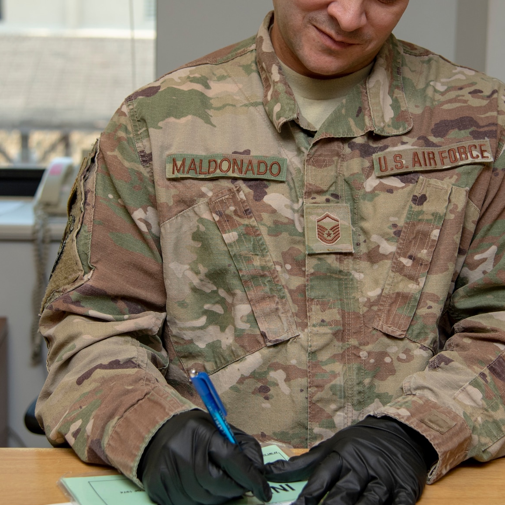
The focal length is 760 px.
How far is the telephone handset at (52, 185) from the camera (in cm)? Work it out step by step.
Edges: (63, 157), (48, 213)
True size ≈ 15.5 cm
Apparent size = √((63 - 48)² + (213 - 157)²) = 58 px
Distance = focal length · true size / apparent size = 760 · 15.5 / 58 = 203.1 cm
